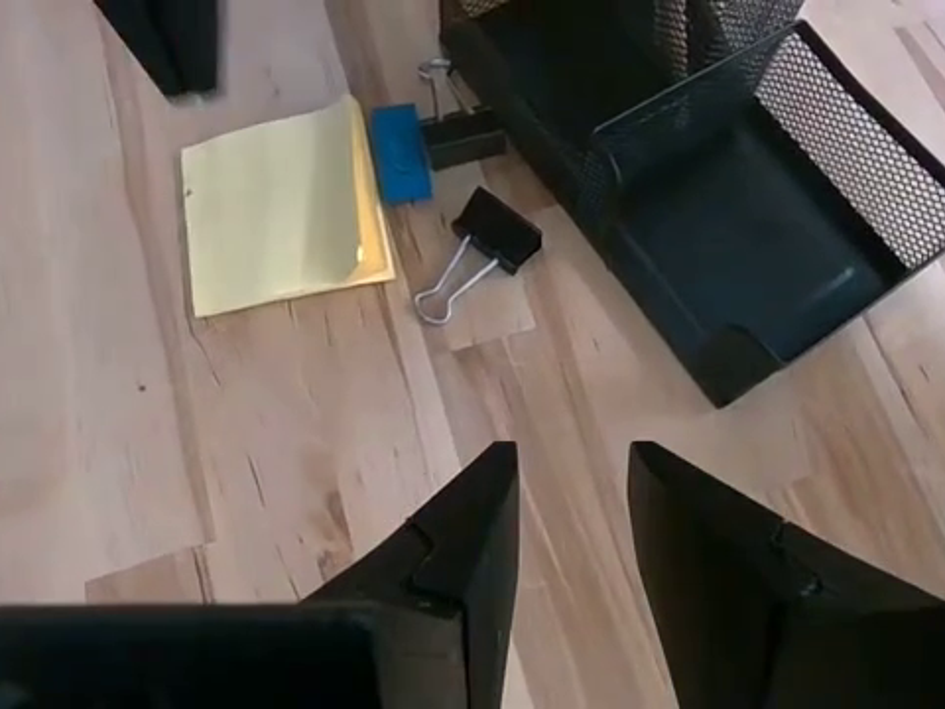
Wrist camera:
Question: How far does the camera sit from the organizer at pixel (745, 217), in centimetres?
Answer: ~27.0 cm

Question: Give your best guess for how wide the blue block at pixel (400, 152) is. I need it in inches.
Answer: ~0.8 in

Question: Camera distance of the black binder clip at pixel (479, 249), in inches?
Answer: ~10.1 in

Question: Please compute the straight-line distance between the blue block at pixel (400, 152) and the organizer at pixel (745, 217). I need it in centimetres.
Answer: ~14.7 cm

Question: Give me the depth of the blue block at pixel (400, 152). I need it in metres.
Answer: ~0.265 m

